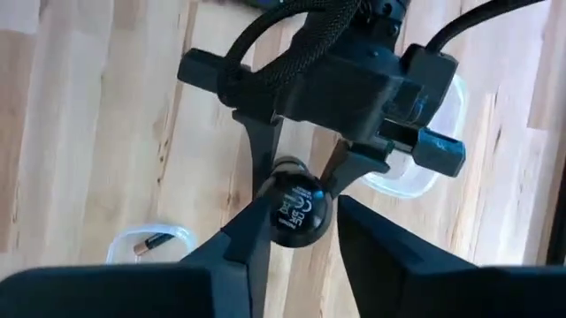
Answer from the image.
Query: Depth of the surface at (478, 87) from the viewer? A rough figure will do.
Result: The surface at (478, 87) sits about 0.36 m away.
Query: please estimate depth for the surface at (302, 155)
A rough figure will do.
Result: Approximately 0.35 m.
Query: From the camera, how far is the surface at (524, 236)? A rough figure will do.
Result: 0.35 m, roughly.
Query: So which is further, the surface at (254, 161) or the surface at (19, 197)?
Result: The surface at (19, 197) is more distant.
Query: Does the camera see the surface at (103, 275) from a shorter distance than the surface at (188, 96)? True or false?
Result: True.
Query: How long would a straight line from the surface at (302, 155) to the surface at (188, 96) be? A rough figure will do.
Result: Approximately 0.16 m.
